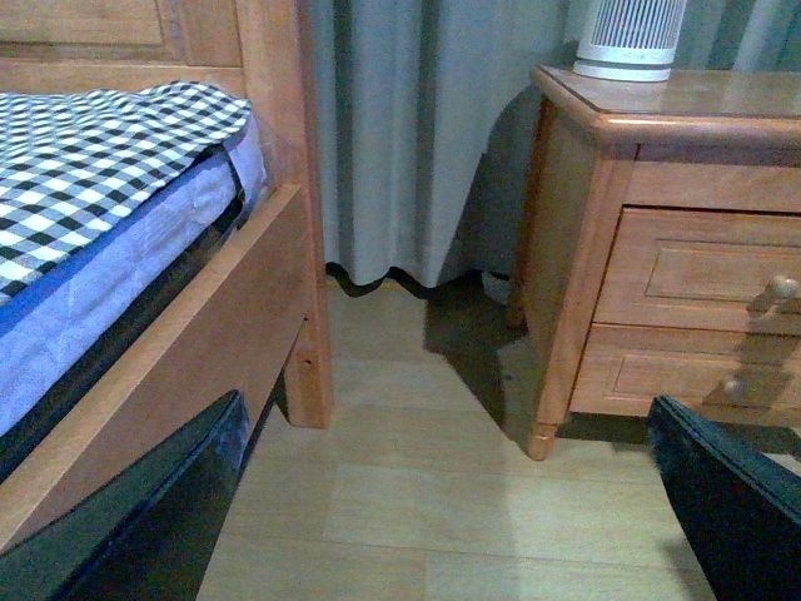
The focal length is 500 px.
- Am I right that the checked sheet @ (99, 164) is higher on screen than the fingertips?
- Yes
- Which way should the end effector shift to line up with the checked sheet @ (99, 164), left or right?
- Left
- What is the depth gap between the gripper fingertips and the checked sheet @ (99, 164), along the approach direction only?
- ~9.4 in
